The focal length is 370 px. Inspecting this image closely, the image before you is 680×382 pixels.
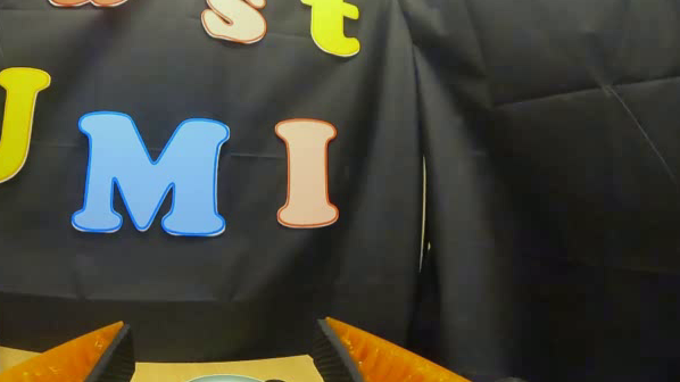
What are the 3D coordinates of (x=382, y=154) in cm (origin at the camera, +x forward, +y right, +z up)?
(105.6, 12.7, 11.8)

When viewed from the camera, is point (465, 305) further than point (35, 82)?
Yes

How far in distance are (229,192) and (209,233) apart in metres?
0.120

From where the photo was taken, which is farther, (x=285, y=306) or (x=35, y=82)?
(x=285, y=306)

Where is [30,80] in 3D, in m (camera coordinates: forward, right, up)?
(0.548, -0.658, 0.282)

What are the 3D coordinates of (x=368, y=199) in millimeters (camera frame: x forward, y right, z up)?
(1023, 83, -27)

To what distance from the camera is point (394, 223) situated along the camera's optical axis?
1.048 meters

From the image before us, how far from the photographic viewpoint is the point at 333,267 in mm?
969

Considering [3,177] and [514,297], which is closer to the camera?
[3,177]

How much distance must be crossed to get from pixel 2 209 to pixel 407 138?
1108 millimetres

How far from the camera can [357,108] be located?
41.19 inches

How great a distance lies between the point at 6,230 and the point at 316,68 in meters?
0.940

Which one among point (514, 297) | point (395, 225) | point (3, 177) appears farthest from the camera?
point (395, 225)

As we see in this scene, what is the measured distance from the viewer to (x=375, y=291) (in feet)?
3.309

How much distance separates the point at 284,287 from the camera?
0.893m

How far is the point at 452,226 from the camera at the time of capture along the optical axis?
0.983m

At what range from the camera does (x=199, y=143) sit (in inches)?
31.54

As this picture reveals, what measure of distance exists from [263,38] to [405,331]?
41.68 inches

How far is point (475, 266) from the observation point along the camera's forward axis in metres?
0.910

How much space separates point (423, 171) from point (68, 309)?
3.491 feet

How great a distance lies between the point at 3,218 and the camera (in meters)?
0.530

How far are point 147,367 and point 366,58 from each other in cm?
115.5

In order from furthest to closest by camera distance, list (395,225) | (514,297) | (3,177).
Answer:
(395,225), (514,297), (3,177)
